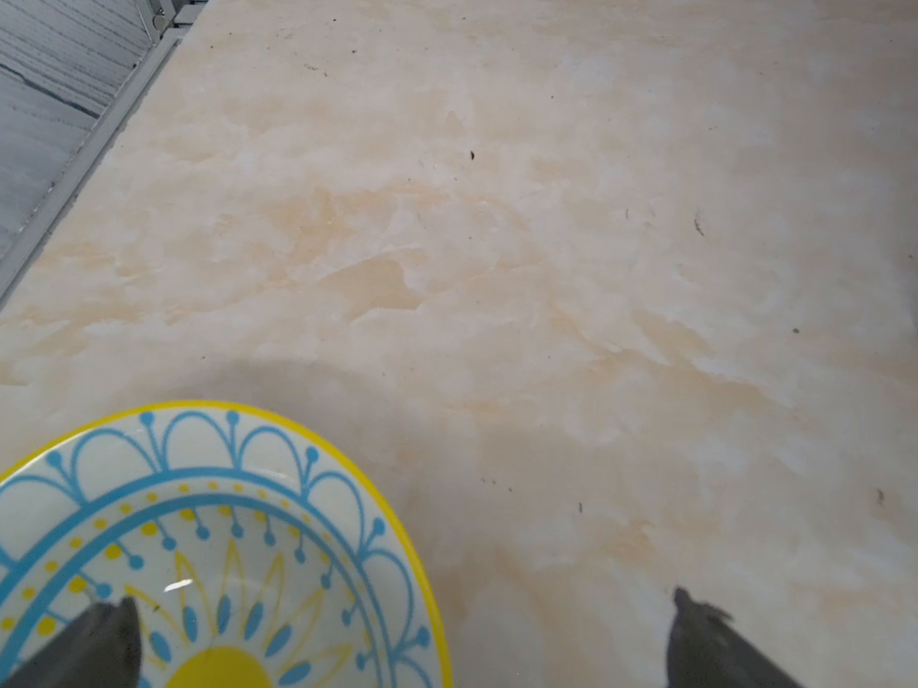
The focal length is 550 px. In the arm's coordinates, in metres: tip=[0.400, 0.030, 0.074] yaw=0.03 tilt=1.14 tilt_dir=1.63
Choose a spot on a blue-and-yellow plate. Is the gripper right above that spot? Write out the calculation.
Blue-and-yellow plate: at (96, 466)
Where the gripper would land: (385, 641)
Offset right in the picture ~ -0.070 m
Offset up in the picture ~ 0.035 m
Picture right, in the arm's axes = (cos(yaw), sin(yaw)) = (cos(0.03), sin(0.03)) = (1.000, 0.030)
Picture up, in the arm's axes = (-sin(yaw), cos(yaw)) = (-0.030, 1.000)
Move = offset right * picture right + offset up * picture up = -0.070 * (1.000, 0.030) + 0.035 * (-0.030, 1.000) = (-0.071, 0.033) m
New position = tip + move = (0.400, 0.030) + (-0.071, 0.033) = (0.329, 0.063) m
Length of the move = sqrt((-0.071)**2 + 0.033**2) = 0.078 m
Lined up (within 0.02 m)? 0.078 >= 0.02, so no
